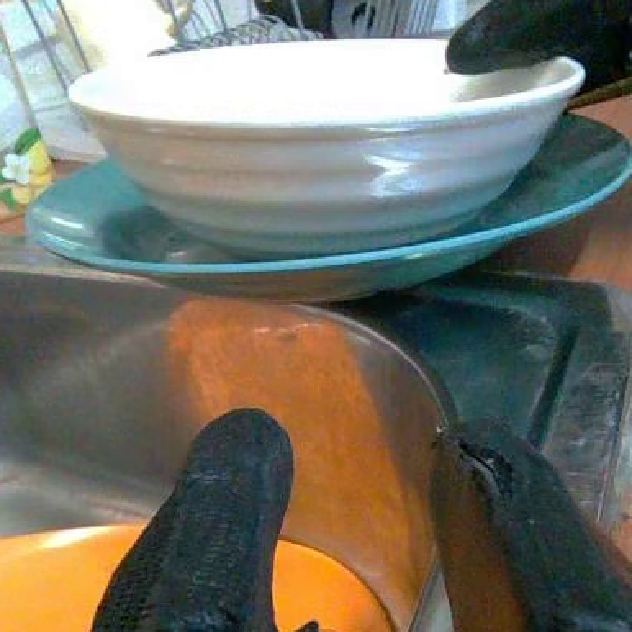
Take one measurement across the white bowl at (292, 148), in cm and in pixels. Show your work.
Real span: about 12.8 cm
Edges: (112, 158), (543, 135)
Span in pixels = sqrt((543 - 112)^2 + (158 - 135)^2) = 432 px
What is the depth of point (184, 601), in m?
0.06
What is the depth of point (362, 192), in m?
0.18
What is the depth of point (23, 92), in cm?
39.3
